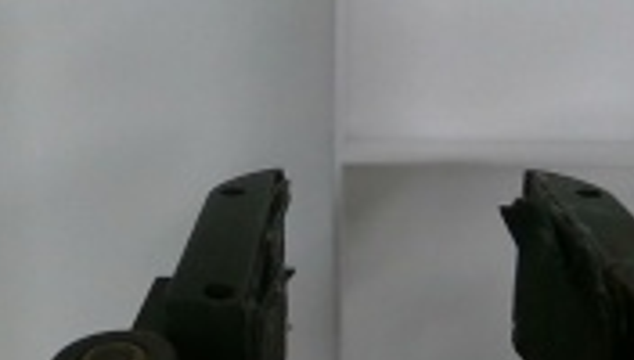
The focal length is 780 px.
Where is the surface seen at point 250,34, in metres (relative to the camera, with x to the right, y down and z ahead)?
(-0.012, -0.026, 0.141)

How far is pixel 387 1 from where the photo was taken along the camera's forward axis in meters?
0.139

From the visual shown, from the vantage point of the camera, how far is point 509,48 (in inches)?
5.47

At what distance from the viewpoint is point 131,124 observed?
0.476 ft

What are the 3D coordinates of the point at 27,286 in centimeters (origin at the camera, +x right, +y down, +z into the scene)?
(-5.6, 2.0, 15.1)

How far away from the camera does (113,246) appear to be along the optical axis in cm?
14.9

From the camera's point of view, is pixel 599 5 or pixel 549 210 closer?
pixel 549 210

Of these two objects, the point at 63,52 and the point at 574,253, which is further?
the point at 63,52

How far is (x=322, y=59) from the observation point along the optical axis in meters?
0.141

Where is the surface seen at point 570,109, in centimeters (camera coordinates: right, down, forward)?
(4.6, -1.3, 14.0)

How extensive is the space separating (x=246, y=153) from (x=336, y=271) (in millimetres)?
27

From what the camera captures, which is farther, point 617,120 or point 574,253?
point 617,120

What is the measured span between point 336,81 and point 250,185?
4.2 cm

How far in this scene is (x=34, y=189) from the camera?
0.148m

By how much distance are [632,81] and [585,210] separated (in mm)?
56

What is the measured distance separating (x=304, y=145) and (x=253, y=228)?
0.180ft

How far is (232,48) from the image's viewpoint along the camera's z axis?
14.2cm

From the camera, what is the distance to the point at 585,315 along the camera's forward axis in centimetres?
8.2

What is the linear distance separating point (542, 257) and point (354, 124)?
0.055m

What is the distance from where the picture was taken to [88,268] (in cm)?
15.0
